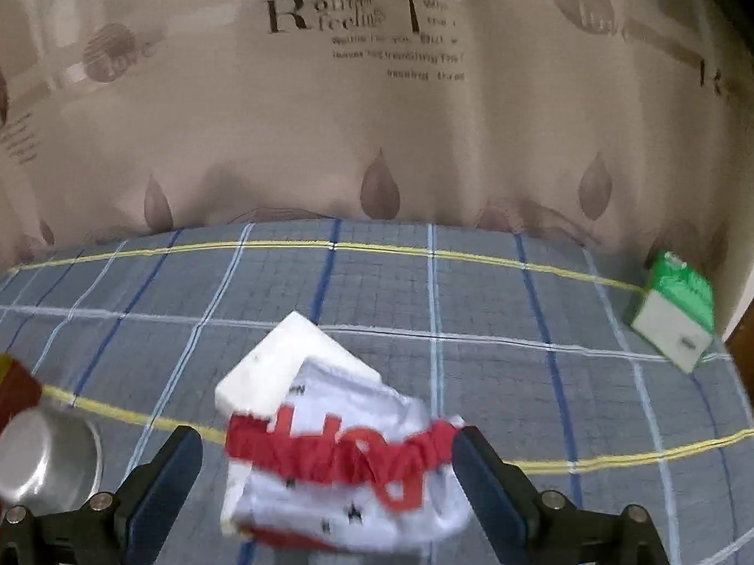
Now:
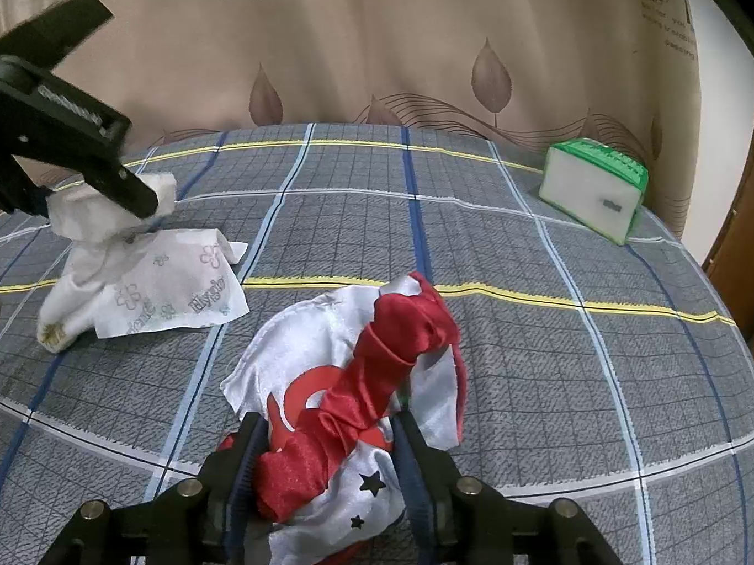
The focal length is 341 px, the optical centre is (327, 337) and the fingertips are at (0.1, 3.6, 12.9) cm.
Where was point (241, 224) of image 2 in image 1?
[408, 382]
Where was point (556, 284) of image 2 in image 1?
[647, 438]
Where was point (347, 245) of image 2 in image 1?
[511, 417]
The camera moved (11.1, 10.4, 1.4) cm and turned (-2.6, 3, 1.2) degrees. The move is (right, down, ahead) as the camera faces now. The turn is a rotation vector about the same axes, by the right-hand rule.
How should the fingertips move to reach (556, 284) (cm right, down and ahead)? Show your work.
Same point in image 1: (647, 438)
Lens distortion: too large to triangulate
Estimated depth ≈ 18.0 cm
Right of the camera ≈ 14.6 cm
Down from the camera ≈ -3.4 cm
From the fingertips = (right, down, depth) − fingertips = (14.6, -3.4, 18.0) − (0.1, 3.6, 12.9) = (14.5, -7.0, 5.1) cm
Between the fingers? no
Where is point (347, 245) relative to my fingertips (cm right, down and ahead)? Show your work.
Same point in image 1: (511, 417)
Lens distortion: too large to triangulate
Estimated depth ≈ 20.9 cm
Right of the camera ≈ 1.2 cm
Down from the camera ≈ -5.8 cm
From the fingertips = (right, down, depth) − fingertips = (1.2, -5.8, 20.9) − (0.1, 3.6, 12.9) = (1.1, -9.4, 8.0) cm
Between the fingers? no
